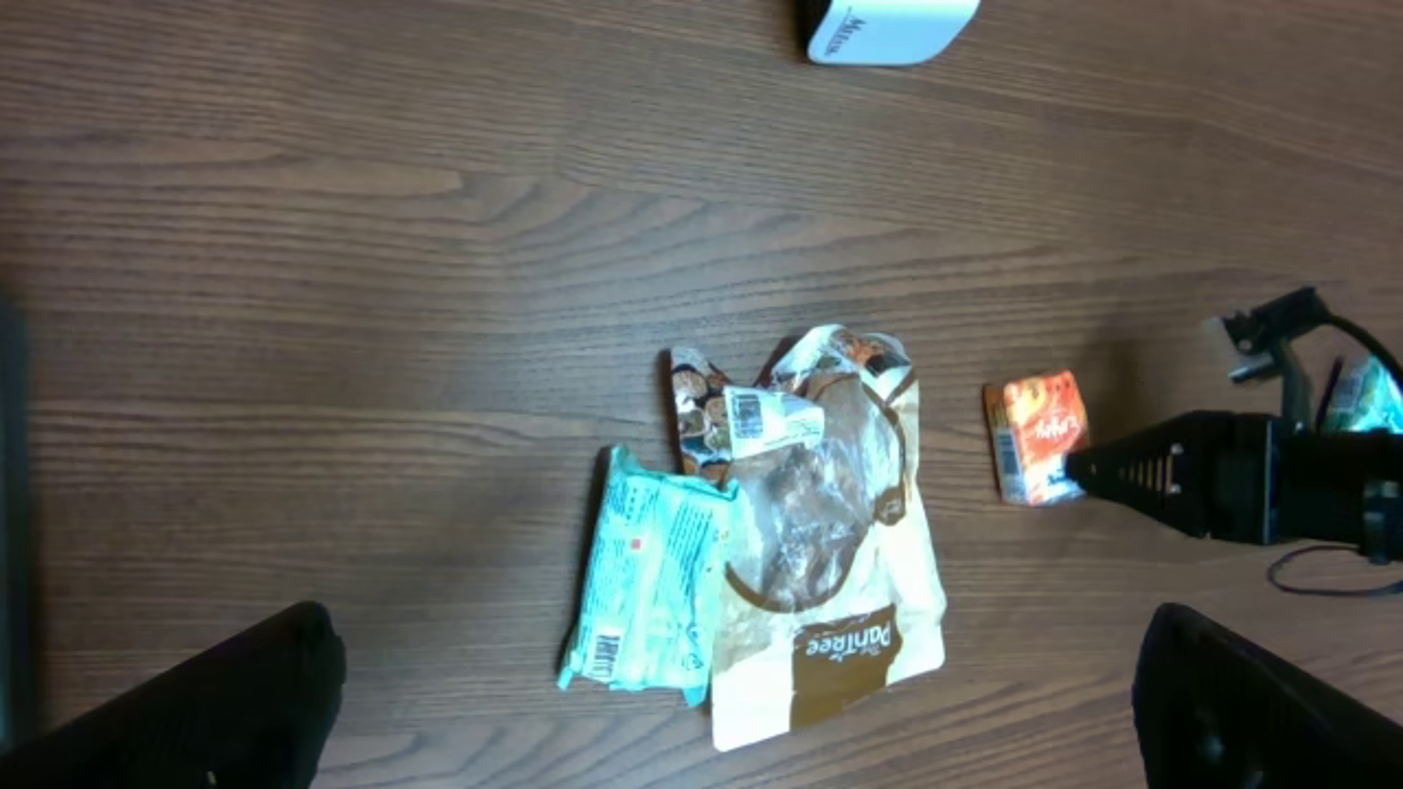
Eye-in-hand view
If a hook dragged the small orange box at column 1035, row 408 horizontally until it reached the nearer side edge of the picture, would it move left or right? right
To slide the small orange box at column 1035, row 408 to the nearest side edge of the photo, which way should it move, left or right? right
